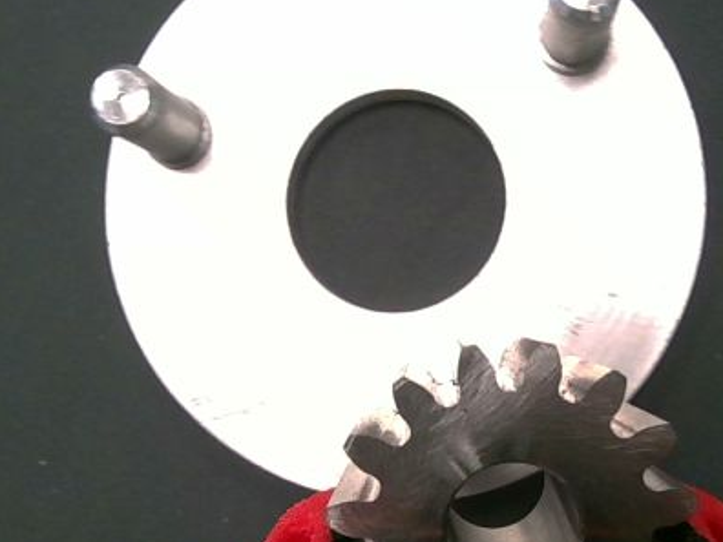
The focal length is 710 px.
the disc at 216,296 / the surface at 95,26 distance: 7.3 cm
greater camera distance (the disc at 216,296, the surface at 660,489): the disc at 216,296
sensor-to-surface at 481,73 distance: 16.1 cm
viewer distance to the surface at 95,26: 18.4 cm
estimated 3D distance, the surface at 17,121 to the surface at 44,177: 1.6 cm
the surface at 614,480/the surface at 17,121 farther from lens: the surface at 17,121
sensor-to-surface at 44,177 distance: 18.2 cm
